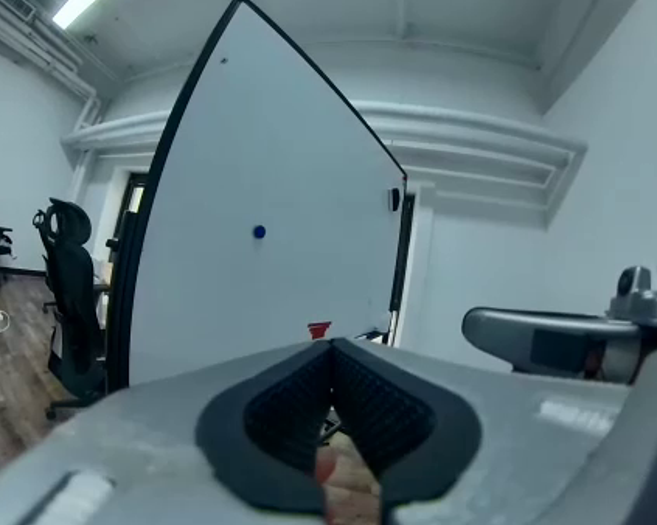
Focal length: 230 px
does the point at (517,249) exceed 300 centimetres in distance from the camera no
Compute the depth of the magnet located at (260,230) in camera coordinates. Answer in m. It's 0.542 metres away.
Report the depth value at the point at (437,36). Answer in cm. Maybe 141.7 centimetres.
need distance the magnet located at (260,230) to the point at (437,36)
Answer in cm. Straight line: 243.3 centimetres.
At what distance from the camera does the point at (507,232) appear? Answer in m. About 1.512 metres.
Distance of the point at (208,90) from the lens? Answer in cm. 36.5 centimetres or so.
